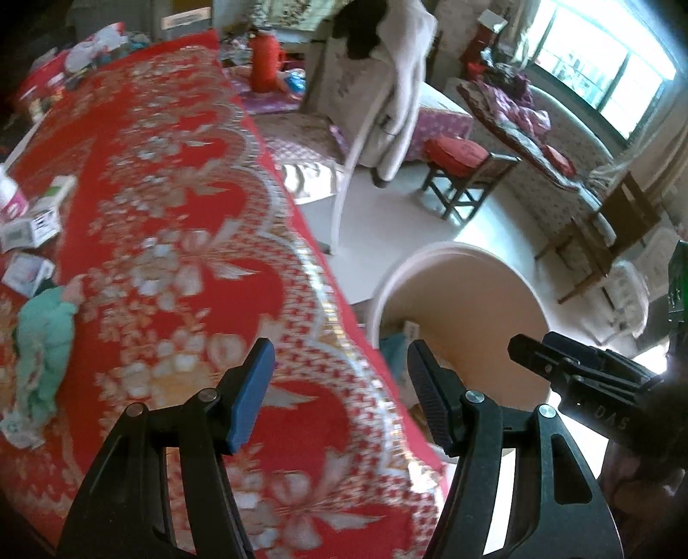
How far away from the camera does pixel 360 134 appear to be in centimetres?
65.3

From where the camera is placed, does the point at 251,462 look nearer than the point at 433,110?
Yes

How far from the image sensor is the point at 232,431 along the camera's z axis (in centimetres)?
6.3

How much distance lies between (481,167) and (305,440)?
126.4 cm

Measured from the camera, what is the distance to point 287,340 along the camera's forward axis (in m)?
0.18

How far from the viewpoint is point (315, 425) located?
153 millimetres

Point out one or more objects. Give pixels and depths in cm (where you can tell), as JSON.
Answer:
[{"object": "tabletop", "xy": [181, 224], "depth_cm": 20.8}, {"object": "crumpled mint-green wad", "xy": [43, 344]}]

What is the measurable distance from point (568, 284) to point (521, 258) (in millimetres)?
523

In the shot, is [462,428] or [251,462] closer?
[462,428]

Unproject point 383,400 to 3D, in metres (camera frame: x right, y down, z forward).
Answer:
(0.031, 0.085, 0.175)

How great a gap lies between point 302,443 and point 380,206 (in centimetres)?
129.4

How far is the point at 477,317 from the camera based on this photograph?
38.8 cm

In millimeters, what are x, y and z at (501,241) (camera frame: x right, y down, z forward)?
(998, -243, 1415)

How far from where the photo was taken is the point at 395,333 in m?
0.46

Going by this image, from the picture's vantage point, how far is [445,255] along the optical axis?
1.030ft

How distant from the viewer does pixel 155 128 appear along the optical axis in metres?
0.28

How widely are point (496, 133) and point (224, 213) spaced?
226.0 centimetres

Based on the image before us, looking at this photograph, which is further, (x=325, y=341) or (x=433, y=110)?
(x=433, y=110)
